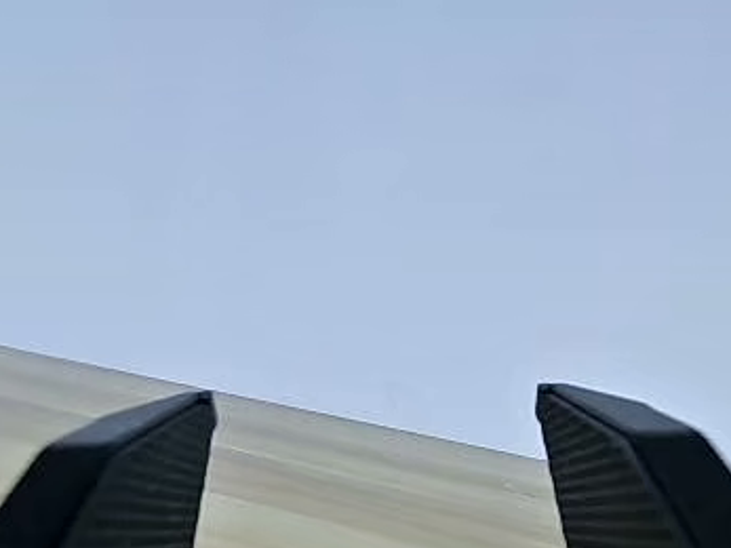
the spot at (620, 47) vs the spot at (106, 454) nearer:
spot at (106, 454)
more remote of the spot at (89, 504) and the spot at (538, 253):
spot at (538, 253)
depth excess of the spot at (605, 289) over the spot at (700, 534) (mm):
491
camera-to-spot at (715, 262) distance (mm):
518
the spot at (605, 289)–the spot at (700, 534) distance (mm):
522
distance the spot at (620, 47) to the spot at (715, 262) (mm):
193
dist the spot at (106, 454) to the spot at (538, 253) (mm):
530
